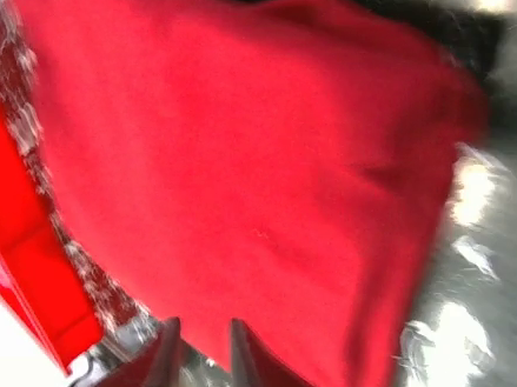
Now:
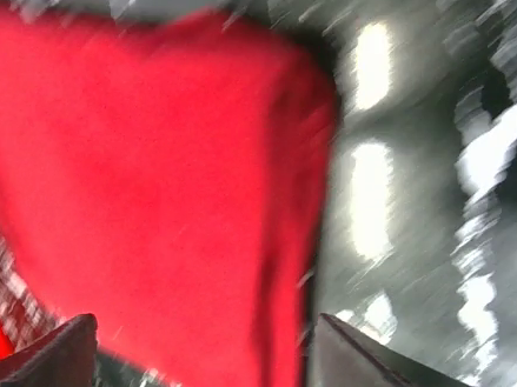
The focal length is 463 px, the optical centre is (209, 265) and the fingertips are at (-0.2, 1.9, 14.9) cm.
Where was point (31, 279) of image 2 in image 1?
[105, 253]
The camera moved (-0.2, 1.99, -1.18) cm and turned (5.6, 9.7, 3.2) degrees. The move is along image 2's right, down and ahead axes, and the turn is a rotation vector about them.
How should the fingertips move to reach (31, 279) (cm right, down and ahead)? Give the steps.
Match in image 1: (105, 253)
Lens distortion: small
With the camera's turn undone = (105, 253) rotated by (-5.6, -9.7, -3.2) degrees = (19, 307)
Parallax in y = 307 − 279 = 28 px
Pixels from centre = 307 − 265 = 42 px
Depth = (focal length × move down − pixels from centre × move ahead) ÷ parallax = (463 × 1.99 − 42 × (-1.18)) ÷ 28 = (921.37 − (-49.56)) ÷ 28 = 970.93 ÷ 28 = 34.7 cm
Right of the camera ≈ -13.5 cm
Down from the camera ≈ 1.1 cm
Offset = (right, down, depth) − fingertips = (-13.5, 1.1, 34.7) − (-0.2, 1.9, 14.9) = (-13.3, -0.8, 19.8) cm
Would closing now pinch that exact spot? no
